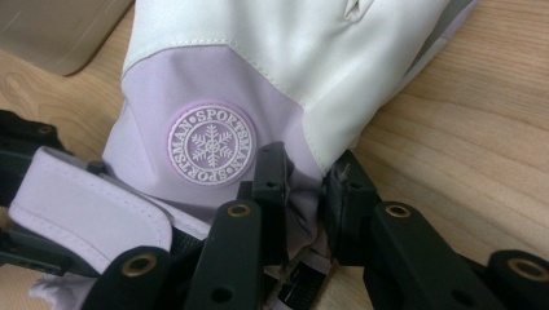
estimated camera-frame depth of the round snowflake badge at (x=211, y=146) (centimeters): 8.9
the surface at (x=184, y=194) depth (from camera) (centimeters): 9.3
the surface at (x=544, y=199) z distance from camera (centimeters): 9.6
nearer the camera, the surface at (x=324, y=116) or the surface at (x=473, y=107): surface at (x=324, y=116)
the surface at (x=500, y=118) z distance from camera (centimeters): 10.9
